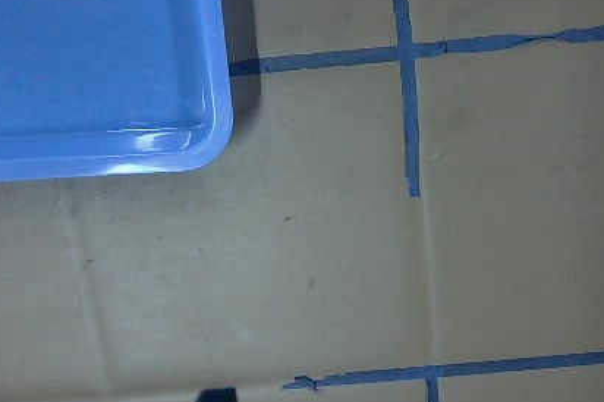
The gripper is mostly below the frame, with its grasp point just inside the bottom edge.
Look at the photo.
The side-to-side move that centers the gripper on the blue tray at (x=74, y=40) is 225 millimeters left.
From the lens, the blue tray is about 456 millimeters away.
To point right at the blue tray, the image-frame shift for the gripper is up.
